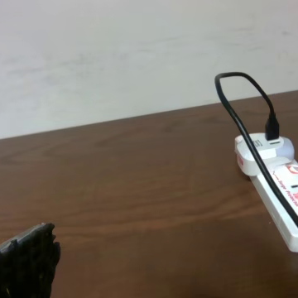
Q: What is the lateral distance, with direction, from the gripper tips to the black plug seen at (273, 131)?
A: Right: 117mm
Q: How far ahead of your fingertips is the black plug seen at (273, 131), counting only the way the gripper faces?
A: Roughly 247mm
